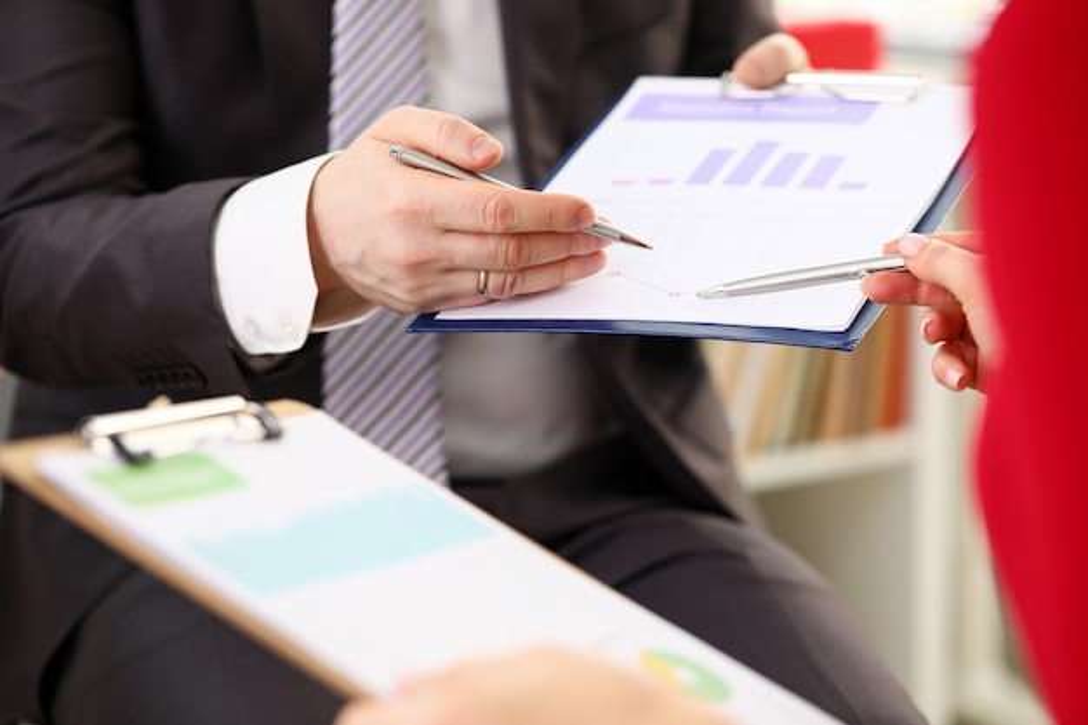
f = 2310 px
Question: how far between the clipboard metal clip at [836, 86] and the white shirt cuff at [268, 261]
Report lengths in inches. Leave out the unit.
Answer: 13.1

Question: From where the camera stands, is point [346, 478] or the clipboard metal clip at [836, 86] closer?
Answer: point [346, 478]

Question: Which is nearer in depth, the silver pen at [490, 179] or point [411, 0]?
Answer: silver pen at [490, 179]

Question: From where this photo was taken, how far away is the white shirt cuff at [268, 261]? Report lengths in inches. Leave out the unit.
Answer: 45.2

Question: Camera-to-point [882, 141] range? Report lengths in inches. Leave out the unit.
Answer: 46.4

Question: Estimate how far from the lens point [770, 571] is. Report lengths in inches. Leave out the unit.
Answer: 49.1

